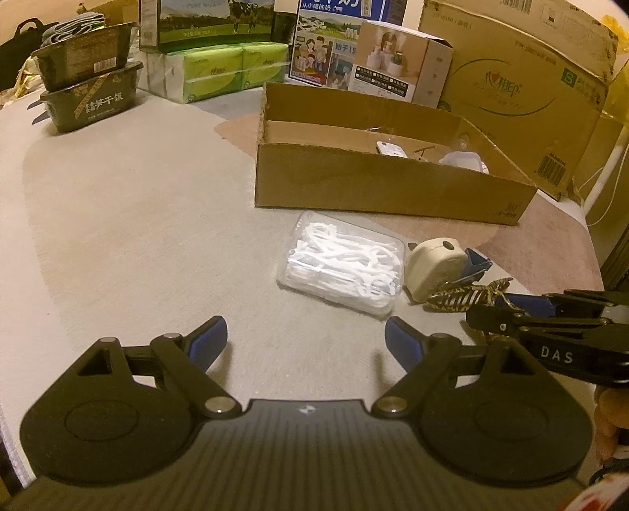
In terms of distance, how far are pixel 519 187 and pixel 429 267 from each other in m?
0.204

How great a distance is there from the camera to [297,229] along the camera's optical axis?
22.5 cm

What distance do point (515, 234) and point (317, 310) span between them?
0.296 metres

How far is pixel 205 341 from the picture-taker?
0.111 meters

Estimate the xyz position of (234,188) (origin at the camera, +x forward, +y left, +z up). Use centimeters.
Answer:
(28.3, 7.3, 6.1)

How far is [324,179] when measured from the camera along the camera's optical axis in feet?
0.814

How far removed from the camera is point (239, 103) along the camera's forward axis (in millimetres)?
462

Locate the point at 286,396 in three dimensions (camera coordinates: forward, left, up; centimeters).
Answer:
(15.4, 1.2, -8.5)

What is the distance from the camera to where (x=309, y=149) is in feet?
0.738

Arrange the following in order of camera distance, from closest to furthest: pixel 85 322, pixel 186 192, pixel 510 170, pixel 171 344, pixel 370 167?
pixel 171 344
pixel 85 322
pixel 370 167
pixel 186 192
pixel 510 170

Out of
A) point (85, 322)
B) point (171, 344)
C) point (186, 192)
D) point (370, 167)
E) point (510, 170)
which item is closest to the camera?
point (171, 344)

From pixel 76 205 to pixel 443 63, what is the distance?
59.5 centimetres

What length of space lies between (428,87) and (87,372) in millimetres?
561

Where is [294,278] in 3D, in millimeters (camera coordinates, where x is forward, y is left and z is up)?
(200, 9, -20)

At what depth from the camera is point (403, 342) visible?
11.6 centimetres

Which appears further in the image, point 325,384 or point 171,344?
point 325,384

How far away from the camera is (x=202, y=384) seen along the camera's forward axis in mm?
67

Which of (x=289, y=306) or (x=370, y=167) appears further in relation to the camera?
(x=370, y=167)

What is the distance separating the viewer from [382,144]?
15.27 inches

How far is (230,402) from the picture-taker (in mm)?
61

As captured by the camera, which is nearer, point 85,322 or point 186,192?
point 85,322

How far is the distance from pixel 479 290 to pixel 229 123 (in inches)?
15.15

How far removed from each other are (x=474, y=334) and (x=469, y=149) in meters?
0.340
